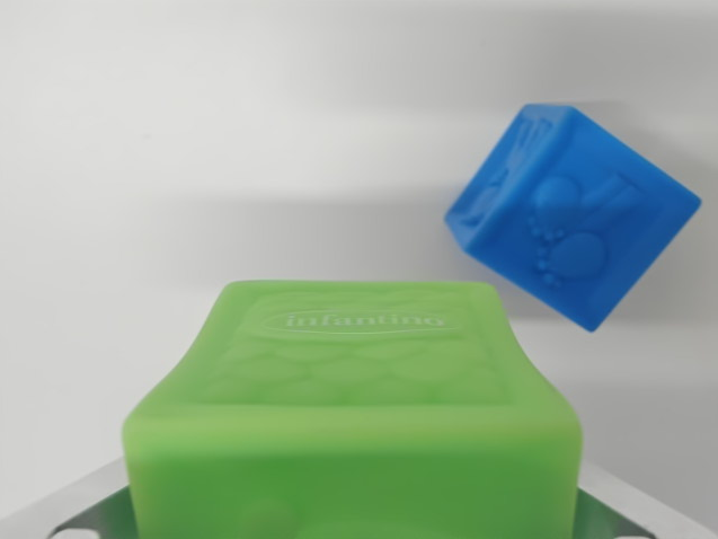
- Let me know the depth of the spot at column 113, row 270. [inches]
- ~9.4 in
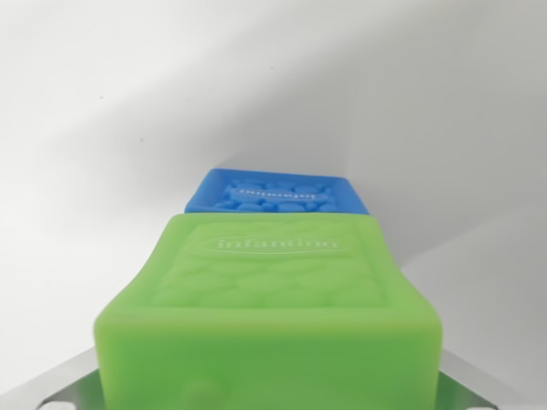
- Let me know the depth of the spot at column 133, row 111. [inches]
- ~6.3 in
